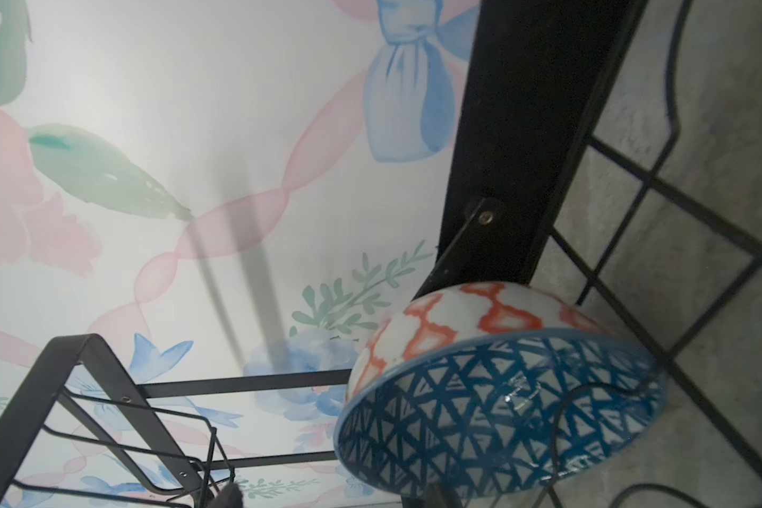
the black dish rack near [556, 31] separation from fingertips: 14.5cm
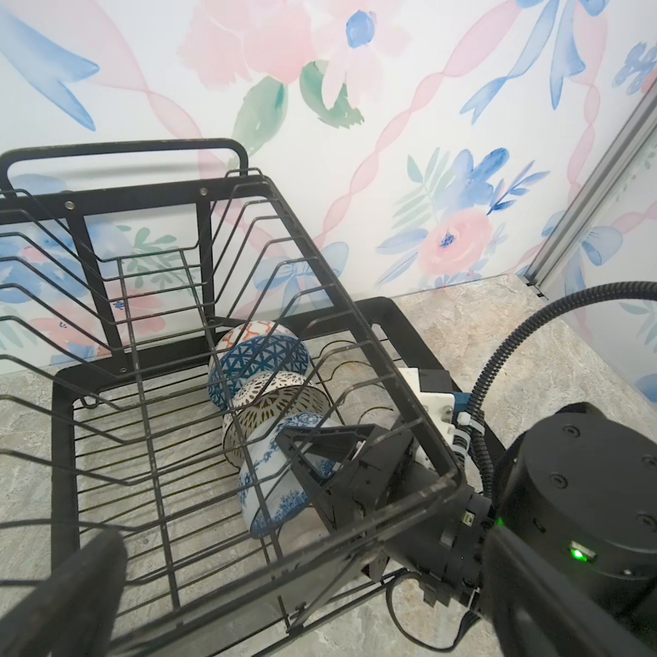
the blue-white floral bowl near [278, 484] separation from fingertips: 19.5cm
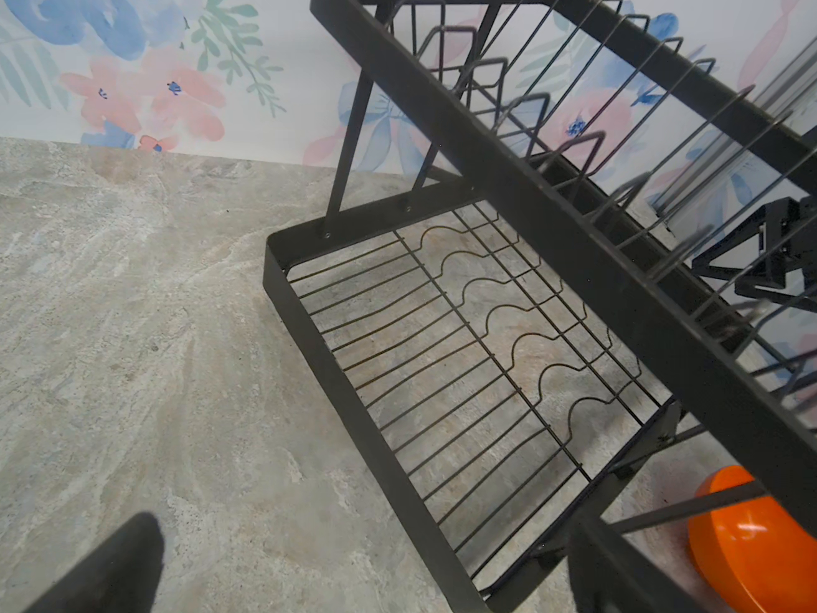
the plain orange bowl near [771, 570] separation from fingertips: 43.0cm
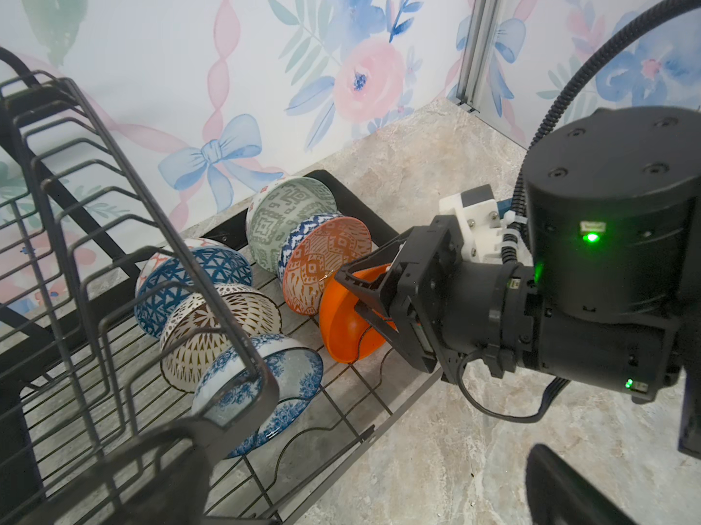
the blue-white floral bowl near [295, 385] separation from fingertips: 25.4cm
